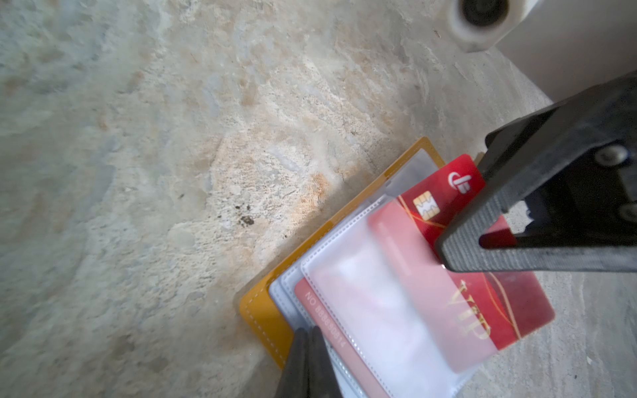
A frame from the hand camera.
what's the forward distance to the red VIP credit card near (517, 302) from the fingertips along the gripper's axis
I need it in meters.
Still 0.010m.
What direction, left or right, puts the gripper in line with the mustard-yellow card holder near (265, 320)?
Easy: left.
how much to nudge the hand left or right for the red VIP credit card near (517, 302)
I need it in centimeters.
9.6cm right, roughly.
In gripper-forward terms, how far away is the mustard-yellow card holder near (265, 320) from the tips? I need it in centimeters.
Roughly 0.5cm.
